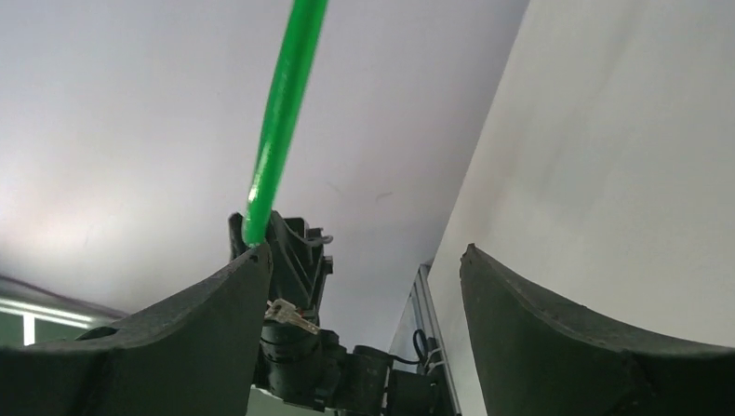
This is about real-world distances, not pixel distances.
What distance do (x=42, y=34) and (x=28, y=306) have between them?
54.9cm

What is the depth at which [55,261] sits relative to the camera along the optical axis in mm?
837

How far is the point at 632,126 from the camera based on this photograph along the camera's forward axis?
30.2cm

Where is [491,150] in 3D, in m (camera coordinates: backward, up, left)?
(-0.588, 0.085, -0.183)

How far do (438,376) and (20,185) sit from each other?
0.849m

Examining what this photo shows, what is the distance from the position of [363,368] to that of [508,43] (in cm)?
55.5

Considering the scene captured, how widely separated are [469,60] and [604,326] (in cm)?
66.8

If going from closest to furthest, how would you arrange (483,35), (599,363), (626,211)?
(599,363)
(626,211)
(483,35)

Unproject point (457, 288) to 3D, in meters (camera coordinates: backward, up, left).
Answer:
(-0.584, -0.118, -0.131)

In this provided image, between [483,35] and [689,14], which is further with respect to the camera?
[483,35]

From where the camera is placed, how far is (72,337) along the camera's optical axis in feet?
2.812

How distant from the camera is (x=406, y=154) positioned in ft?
2.419

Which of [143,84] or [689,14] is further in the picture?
[143,84]

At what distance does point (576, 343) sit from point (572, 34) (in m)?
0.461

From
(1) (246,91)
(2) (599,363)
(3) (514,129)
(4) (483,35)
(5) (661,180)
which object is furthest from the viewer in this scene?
(1) (246,91)

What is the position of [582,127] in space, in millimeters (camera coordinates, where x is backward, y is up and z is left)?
(-370, 76, -201)

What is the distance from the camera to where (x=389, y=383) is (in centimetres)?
51.5

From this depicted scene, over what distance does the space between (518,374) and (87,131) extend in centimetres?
86.3

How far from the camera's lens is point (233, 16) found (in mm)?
658

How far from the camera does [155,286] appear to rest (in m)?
0.857

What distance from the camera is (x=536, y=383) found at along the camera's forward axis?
8.2 centimetres

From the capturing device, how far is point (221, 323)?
0.096 meters

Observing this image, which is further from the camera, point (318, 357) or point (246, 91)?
point (246, 91)
